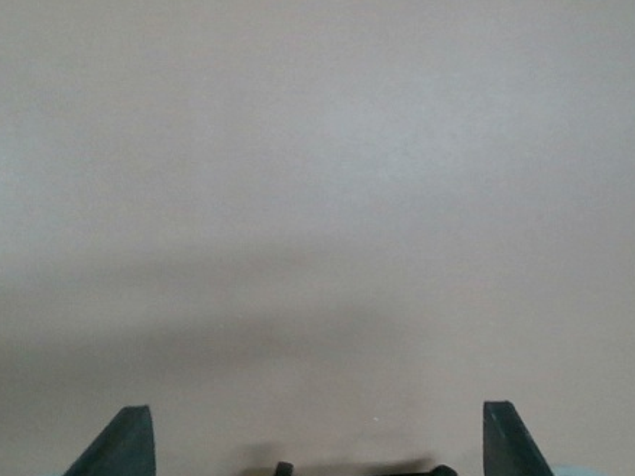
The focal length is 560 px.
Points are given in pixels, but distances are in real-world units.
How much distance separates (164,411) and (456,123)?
1.444 ft

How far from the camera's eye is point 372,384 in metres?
0.61

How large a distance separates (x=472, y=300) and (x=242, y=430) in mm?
287

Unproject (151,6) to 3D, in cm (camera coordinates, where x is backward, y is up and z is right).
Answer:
(-57.6, 23.9, -17.1)

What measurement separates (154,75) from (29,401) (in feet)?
1.22

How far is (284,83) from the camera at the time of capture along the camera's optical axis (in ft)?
1.90

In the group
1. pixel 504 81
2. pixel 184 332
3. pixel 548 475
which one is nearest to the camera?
pixel 548 475

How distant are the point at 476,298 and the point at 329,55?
11.92 inches

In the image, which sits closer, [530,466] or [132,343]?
[530,466]

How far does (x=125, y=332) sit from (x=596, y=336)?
0.51 meters

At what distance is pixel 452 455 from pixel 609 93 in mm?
430

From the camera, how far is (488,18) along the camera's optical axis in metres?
0.56

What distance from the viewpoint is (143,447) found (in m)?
0.15

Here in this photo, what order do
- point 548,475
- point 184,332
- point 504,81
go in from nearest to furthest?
1. point 548,475
2. point 504,81
3. point 184,332

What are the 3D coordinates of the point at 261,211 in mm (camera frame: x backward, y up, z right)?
(-597, 28, -58)

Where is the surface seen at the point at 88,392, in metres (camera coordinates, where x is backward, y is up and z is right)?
(-0.625, -0.165, -0.244)

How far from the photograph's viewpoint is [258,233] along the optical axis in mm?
599

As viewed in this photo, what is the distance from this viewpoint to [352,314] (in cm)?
60.6

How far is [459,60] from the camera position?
571mm

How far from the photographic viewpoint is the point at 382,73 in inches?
22.66

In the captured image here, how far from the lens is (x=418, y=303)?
60.2cm

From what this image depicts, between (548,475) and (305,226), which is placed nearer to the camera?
(548,475)

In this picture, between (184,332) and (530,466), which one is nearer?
(530,466)
